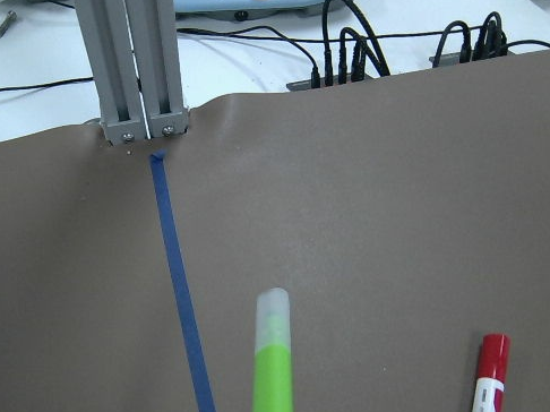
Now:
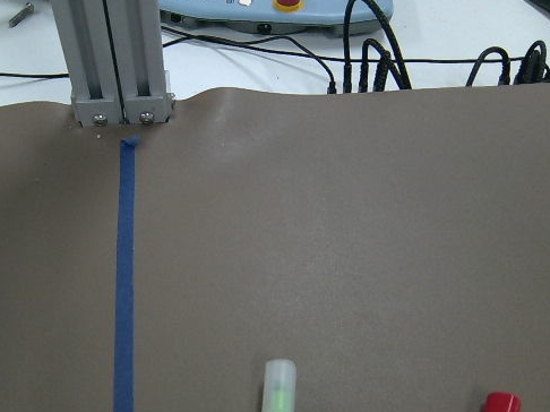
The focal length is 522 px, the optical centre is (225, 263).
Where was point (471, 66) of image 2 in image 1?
[437, 38]
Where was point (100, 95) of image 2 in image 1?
[127, 117]
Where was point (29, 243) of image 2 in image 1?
[91, 257]
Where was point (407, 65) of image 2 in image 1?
[380, 41]
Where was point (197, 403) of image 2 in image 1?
hidden
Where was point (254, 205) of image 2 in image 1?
[273, 200]
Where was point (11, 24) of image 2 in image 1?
out of view
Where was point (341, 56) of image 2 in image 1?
[316, 37]
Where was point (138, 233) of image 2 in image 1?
[181, 237]
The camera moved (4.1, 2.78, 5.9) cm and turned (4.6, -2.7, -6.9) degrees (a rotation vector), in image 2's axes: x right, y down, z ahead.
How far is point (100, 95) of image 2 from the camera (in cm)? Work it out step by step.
In image 1: (127, 117)
Lens distortion: small
Without the rotation = (127, 117) rotated by (-4.6, 2.7, 6.9) degrees = (169, 153)
Shift in x = 169 - 100 = 69 px
Pixels from centre = 169 - 225 = -56 px
Depth = (focal length * move right - pixels from centre * move ahead) / shift = (522 * 4.1 - (-56) * 5.9) / 69 = (2140.2 - (-330.4)) / 69 = 2470.6 / 69 = 35.8 cm
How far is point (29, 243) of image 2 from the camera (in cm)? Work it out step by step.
In image 1: (91, 257)
Lens distortion: small
Without the rotation = (91, 257) rotated by (-4.6, 2.7, 6.9) degrees = (116, 284)
Shift in x = 116 - 29 = 87 px
Pixels from centre = 116 - 225 = -109 px
Depth = (focal length * move right - pixels from centre * move ahead) / shift = (522 * 4.1 - (-109) * 5.9) / 87 = (2140.2 - (-643.1)) / 87 = 2783.3 / 87 = 32.0 cm
